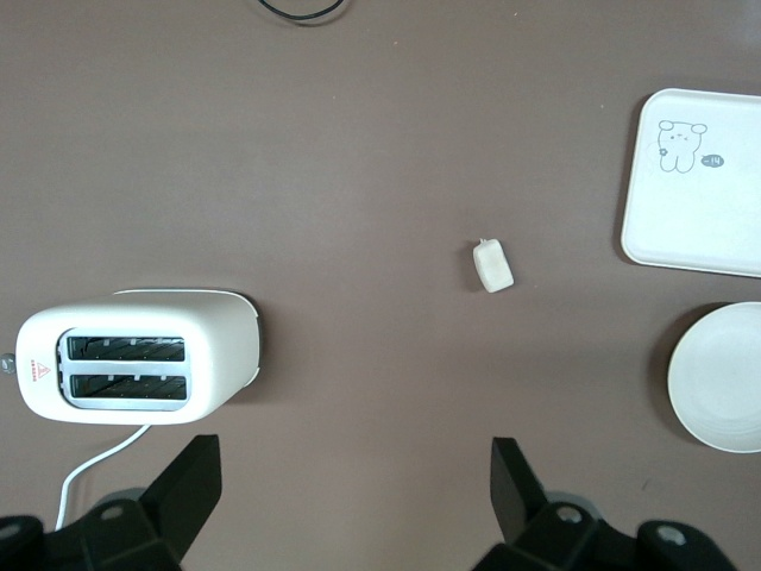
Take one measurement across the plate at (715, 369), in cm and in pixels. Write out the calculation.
Actual span ~ 18.1 cm
Opposite edges: (714, 311), (714, 446)
Span in pixels = 446 - 311 = 135 px
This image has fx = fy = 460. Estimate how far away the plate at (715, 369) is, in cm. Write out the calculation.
Distance = focal length * actual span / span in pixels = 460 * 18.1 / 135 = 61.7 cm
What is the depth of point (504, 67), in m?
0.589
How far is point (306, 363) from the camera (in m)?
0.639
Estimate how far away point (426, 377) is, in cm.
63.3
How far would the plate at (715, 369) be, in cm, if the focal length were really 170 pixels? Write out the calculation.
Distance = focal length * actual span / span in pixels = 170 * 18.1 / 135 = 22.8 cm
